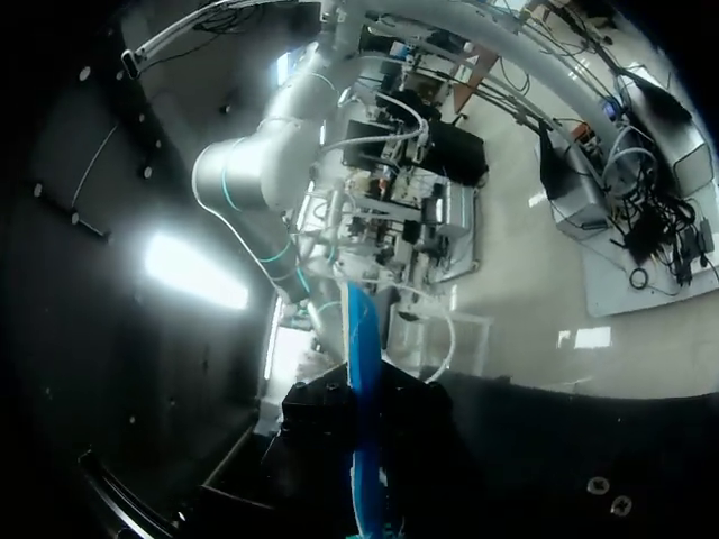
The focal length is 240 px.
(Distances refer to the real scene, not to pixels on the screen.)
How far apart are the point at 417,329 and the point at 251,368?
489.2cm

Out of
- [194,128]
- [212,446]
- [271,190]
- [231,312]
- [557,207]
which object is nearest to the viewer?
[271,190]

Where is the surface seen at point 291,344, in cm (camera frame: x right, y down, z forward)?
(-192.6, 172.1, 571.9)

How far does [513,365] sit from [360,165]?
196.6cm

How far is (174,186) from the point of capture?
196.3 cm

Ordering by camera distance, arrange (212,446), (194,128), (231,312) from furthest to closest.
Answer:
(231,312), (212,446), (194,128)

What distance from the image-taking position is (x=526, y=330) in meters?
1.048

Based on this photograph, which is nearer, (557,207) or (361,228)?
(557,207)

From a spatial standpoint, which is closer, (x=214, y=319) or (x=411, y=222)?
(x=411, y=222)

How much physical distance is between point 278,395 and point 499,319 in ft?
19.270

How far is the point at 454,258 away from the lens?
1918mm

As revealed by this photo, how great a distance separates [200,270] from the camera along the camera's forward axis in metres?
2.089

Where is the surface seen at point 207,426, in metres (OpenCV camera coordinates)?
(-3.063, 2.866, 3.113)

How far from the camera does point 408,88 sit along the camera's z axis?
11.025 feet

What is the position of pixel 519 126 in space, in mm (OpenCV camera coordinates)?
(1128, -1113, 1216)

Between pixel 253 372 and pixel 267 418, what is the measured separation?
1369mm

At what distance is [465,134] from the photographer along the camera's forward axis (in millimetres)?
1724

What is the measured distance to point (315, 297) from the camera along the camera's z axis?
532mm

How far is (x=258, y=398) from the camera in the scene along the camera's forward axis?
524.9cm

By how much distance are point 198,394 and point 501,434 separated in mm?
4547

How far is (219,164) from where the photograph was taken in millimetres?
267

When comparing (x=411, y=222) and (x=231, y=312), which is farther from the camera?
(x=231, y=312)

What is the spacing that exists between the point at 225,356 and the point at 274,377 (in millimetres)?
1765
